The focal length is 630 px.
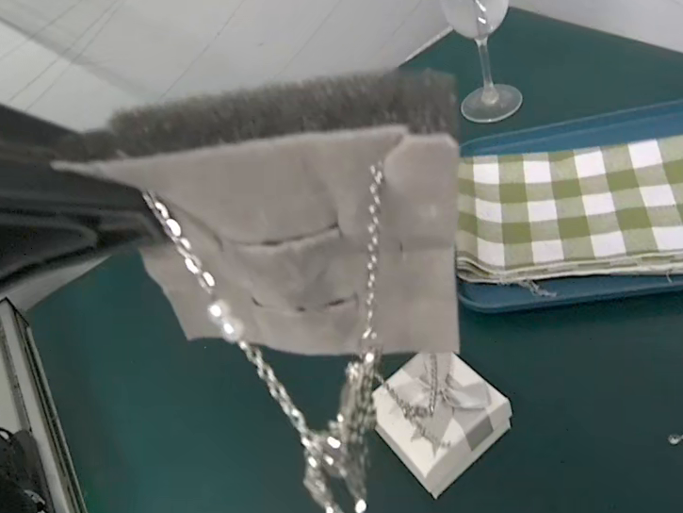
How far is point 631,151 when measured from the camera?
605 millimetres

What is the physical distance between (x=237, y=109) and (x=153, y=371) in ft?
1.679

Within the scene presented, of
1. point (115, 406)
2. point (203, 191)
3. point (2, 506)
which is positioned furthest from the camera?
point (115, 406)

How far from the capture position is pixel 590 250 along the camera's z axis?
1.743 feet

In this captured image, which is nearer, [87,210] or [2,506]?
[87,210]

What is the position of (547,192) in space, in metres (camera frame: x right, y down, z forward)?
(0.194, -0.057, 0.596)

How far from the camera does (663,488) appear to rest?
0.394 metres

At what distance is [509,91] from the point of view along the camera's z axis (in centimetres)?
74.0

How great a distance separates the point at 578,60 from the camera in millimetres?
764

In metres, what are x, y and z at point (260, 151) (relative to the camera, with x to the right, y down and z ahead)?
(-0.014, -0.017, 0.107)

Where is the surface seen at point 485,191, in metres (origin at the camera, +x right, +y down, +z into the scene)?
(0.138, -0.059, 0.606)

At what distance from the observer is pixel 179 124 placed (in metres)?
0.111

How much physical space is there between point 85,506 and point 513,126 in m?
0.541

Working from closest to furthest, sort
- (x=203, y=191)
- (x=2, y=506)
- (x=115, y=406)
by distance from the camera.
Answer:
(x=203, y=191) → (x=2, y=506) → (x=115, y=406)

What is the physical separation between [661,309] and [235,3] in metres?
0.542

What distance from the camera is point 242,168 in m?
0.109

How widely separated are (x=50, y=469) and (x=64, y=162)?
0.482 meters

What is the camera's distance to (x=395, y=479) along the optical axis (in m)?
0.445

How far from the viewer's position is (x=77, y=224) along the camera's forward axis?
0.400ft

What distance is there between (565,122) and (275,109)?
60.6 cm

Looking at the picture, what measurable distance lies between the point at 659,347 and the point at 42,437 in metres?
0.498
